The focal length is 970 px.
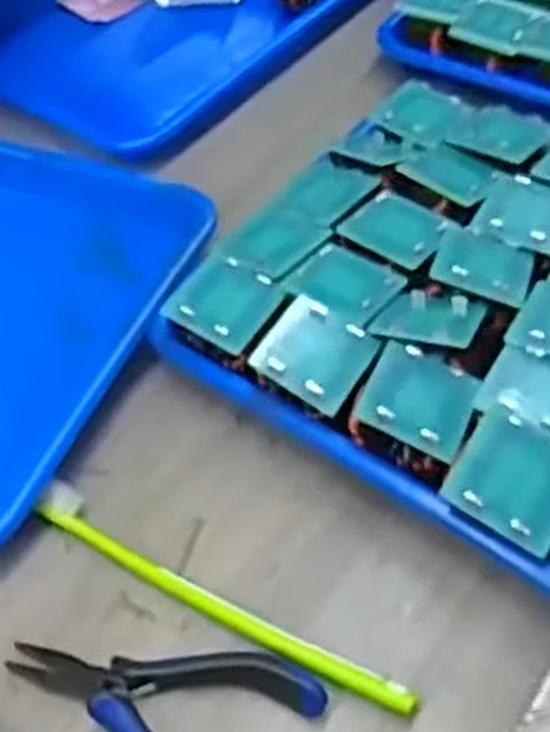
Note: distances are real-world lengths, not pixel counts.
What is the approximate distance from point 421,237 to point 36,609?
25.6cm

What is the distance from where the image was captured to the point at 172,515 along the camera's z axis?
0.453 m

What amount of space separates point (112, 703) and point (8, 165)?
1.185 ft

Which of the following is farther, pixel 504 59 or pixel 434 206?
pixel 504 59

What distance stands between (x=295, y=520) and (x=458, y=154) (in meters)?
0.227

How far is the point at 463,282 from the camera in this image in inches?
18.37

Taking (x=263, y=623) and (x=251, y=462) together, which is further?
(x=251, y=462)

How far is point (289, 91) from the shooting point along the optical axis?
2.252 ft

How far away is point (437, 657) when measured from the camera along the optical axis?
1.344 feet

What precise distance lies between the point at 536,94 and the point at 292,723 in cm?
42.2

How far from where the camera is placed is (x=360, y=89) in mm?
673

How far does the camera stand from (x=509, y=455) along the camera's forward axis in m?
0.403

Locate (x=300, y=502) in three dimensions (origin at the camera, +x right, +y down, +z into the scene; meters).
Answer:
(0.011, 0.062, 0.456)

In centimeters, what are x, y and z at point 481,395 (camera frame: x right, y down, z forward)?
(8.8, 1.2, 42.7)

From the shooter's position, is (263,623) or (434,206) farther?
(434,206)

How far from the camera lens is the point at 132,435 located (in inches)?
18.99

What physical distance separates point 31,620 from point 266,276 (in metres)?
0.193

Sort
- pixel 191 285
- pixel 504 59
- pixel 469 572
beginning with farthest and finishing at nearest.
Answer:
1. pixel 504 59
2. pixel 191 285
3. pixel 469 572

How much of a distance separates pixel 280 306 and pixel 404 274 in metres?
0.066

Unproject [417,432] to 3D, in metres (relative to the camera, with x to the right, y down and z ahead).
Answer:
(0.059, 0.027, 0.418)

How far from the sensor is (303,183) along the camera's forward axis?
0.536 m

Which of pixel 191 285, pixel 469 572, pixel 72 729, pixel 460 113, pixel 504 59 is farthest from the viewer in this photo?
pixel 504 59

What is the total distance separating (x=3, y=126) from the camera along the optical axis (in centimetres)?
64.5
